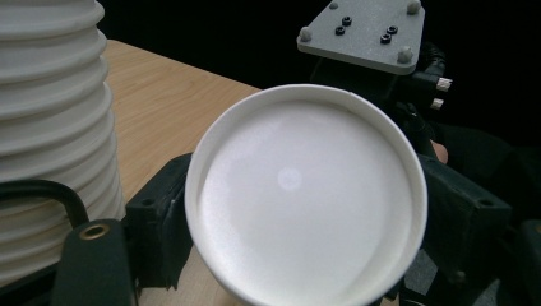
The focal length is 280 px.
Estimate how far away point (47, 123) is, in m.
0.10
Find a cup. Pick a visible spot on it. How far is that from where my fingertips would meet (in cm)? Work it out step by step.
Where the fingertips would meet: pixel (295, 169), depth ≈ 11.2 cm
Cup: pixel (306, 205), depth ≈ 7.3 cm
Forward = object depth − fingertip depth = 7.3 − 11.2 = -3.9 cm
Right of the fingertips ≈ -0.1 cm
Down from the fingertips ≈ 0.7 cm
Distance = √(forward² + right² + down²) = √((-3.9)² + (-0.1)² + 0.7²) = 4.0 cm
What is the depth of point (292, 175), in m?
0.07
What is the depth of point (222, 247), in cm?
6.9
